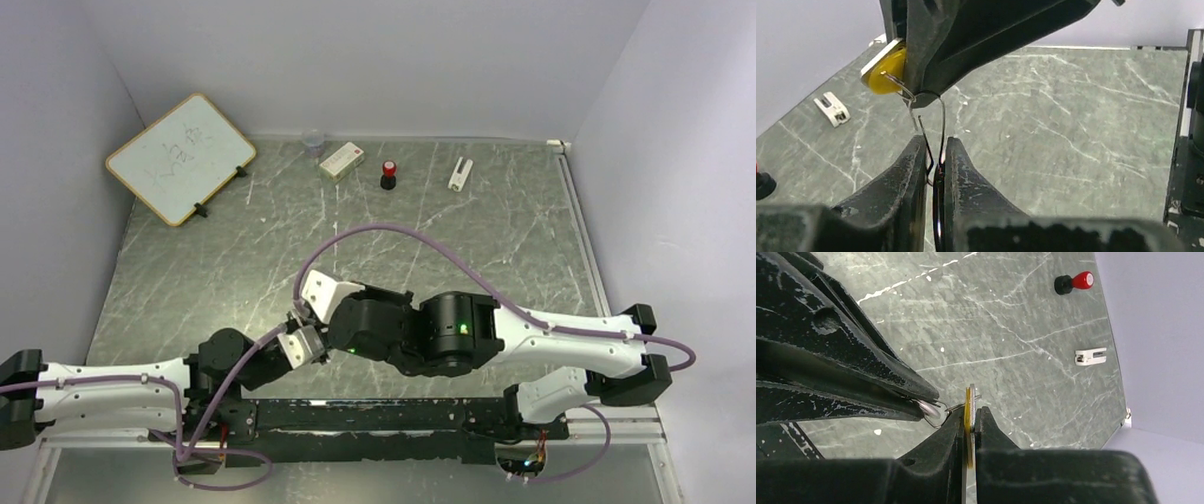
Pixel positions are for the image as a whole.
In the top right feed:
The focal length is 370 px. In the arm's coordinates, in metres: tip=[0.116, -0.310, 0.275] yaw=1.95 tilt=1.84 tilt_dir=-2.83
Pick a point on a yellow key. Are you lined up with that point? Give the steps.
Yellow key: pixel (887, 77)
Where the gripper would land, going straight down: (958, 148)
Gap right in the image ≈ -0.014 m
Gap up in the image ≈ -0.003 m
Image right, in the arm's axes = (cos(yaw), sin(yaw)) = (cos(1.95), sin(1.95)) = (-0.370, 0.929)
Image up, in the arm's axes = (-sin(yaw), cos(yaw)) = (-0.929, -0.370)
Move = gap right * image right + gap up * image up = -0.014 * (-0.370, 0.929) + (-0.003) * (-0.929, -0.370) = (0.008, -0.012) m
Goal = tip + move = (0.116, -0.310) + (0.008, -0.012) = (0.124, -0.322) m
Distance to move = sqrt(0.008^2 + (-0.012)^2) = 0.014 m
Lined up (within 0.02 m)? 0.014 < 0.02, so yes
